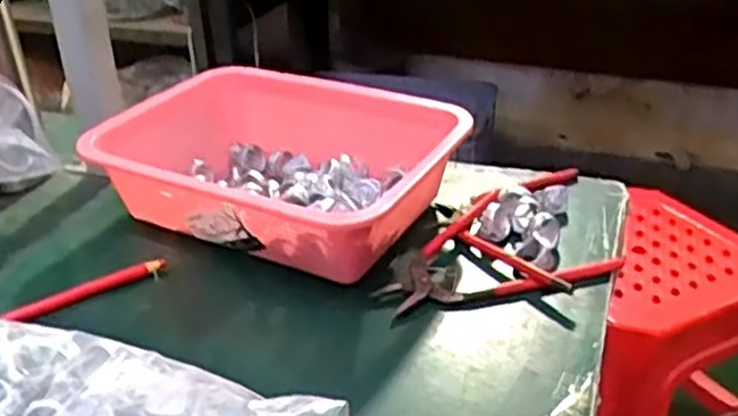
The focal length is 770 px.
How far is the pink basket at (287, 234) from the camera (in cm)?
59.6
